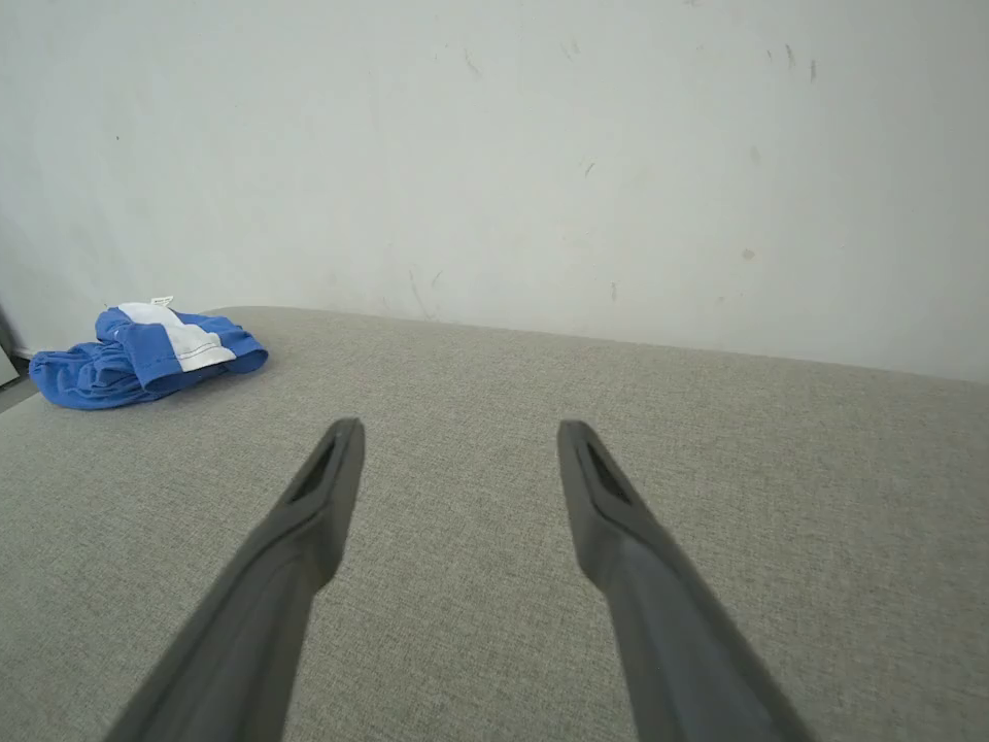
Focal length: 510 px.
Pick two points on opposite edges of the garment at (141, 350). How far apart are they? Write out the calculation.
Actual span ≈ 19.7 cm
Opposite edges: (34, 381), (234, 324)
Span in pixels = √((234 - 34)² + (381 - 324)²) = 208 px
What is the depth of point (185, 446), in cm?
35.0
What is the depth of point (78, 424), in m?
0.413
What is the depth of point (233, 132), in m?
0.694
